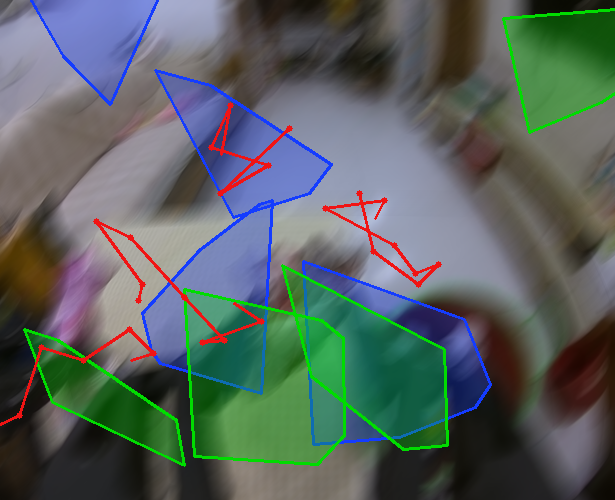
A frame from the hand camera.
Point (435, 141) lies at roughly 1.57 m from the camera.
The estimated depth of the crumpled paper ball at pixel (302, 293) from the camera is 0.10 m.
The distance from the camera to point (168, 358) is 0.25 m.
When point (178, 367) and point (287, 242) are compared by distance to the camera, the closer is point (178, 367).
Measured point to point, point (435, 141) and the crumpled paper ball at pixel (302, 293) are 1.95 m apart.
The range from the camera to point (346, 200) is 1.12 m.
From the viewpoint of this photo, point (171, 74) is 1.10 m away.
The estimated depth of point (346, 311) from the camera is 0.10 m.
